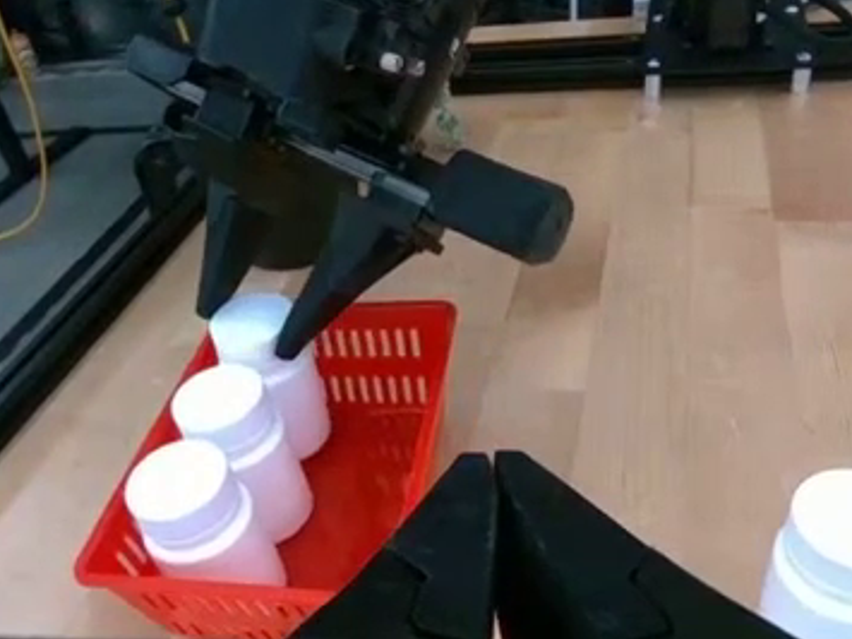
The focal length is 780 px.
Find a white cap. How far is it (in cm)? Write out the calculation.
Pixel: (186, 498)
Edges: (133, 518), (230, 470)
Size in pixels = sqrt((230 - 133)^2 + (518 - 470)^2) = 108 px
Actual size: about 3.4 cm
Distance = focal length * actual size / size in pixels = 780 * 3.4 / 108 = 24.6 cm
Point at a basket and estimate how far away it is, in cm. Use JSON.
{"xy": [382, 349], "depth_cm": 35.5}
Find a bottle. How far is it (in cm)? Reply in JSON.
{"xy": [846, 582], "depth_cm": 20.9}
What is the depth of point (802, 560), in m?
0.220
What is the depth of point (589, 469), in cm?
33.1
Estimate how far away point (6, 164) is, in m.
2.906
